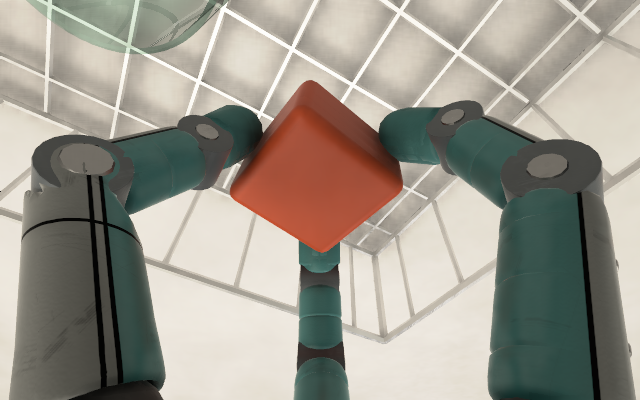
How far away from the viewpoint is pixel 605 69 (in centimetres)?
31.9

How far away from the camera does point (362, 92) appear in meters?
0.320

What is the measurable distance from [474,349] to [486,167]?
715 mm

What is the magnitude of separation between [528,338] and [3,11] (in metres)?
0.445

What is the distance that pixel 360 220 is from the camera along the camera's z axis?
0.383 feet

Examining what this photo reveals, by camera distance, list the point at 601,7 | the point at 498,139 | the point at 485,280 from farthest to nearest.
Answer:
the point at 485,280
the point at 601,7
the point at 498,139

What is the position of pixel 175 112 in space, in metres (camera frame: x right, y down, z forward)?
(-0.154, -0.093, 0.362)

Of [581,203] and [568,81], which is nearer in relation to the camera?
[581,203]

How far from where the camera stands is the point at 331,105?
108 mm

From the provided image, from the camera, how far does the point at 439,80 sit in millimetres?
331

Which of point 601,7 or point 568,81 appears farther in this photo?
point 568,81

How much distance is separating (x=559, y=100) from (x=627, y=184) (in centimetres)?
16.2

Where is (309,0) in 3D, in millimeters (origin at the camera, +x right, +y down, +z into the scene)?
(-9, -170, 290)

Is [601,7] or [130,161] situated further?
[601,7]

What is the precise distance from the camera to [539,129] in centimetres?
36.1

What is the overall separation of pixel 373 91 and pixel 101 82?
27.4 centimetres

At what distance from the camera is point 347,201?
0.112 meters

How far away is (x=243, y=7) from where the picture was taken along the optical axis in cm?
29.6

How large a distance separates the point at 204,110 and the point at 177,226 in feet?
0.625

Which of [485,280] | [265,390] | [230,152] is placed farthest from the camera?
[265,390]

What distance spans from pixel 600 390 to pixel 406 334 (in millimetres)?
654

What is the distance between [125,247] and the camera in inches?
2.46

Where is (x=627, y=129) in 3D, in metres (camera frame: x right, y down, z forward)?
(0.324, -0.074, 0.358)
